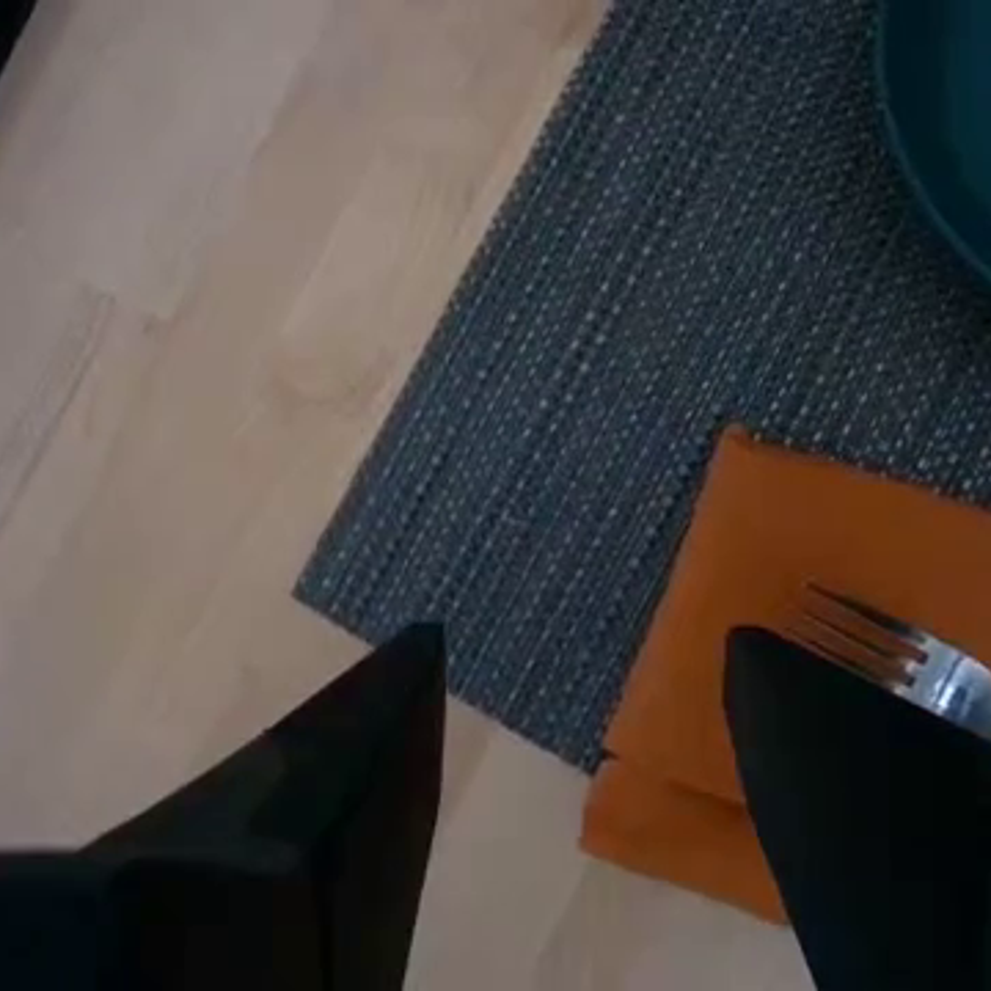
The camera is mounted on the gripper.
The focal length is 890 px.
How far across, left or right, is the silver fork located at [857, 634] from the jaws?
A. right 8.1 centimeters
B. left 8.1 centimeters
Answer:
A.
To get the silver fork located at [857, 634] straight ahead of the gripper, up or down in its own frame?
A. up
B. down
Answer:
B.
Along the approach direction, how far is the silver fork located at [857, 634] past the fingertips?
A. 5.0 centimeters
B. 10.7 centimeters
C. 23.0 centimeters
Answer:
B.
